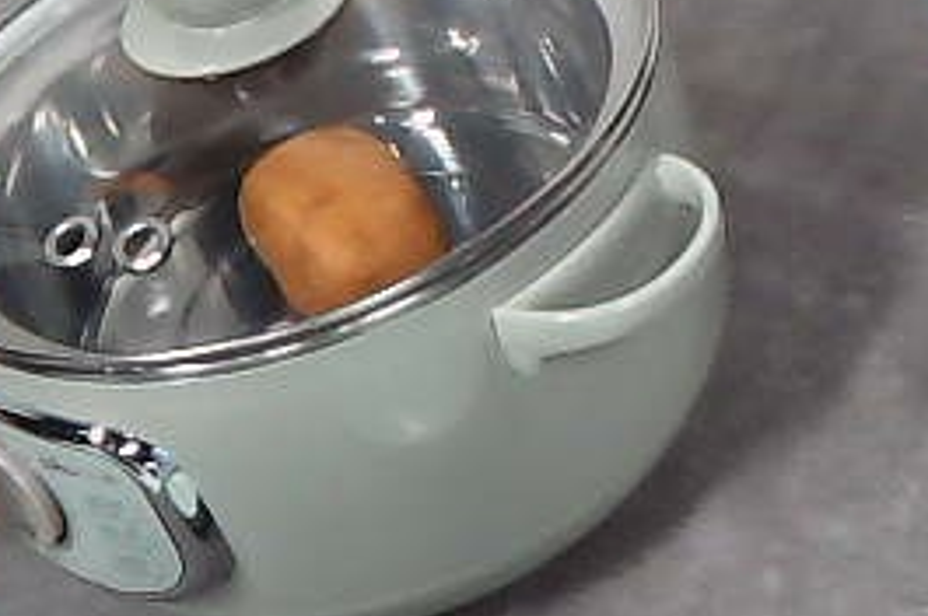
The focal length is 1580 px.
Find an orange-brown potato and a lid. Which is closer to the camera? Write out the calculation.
Orange-brown potato: pixel (337, 218), depth ≈ 48.9 cm
Lid: pixel (460, 15), depth ≈ 54.7 cm
Depths: 48.9 < 54.7
Answer: orange-brown potato
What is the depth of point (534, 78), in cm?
53.8
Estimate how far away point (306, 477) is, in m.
0.417
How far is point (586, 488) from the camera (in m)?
0.458
